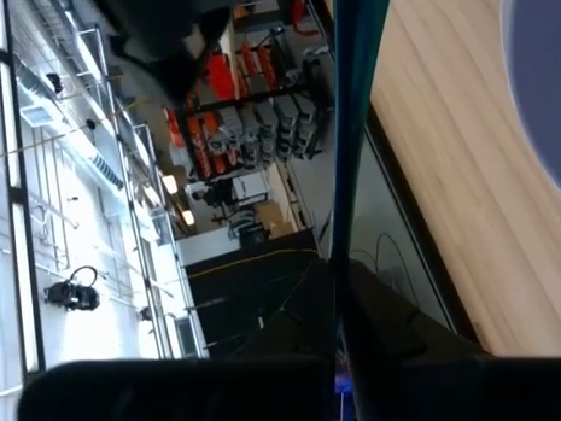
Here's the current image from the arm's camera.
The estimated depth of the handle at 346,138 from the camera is 0.09 m.
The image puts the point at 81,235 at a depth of 4.41 m.
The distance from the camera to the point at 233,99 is 3.16 m.
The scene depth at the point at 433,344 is 0.06 m.
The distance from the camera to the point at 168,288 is 4.58 m.
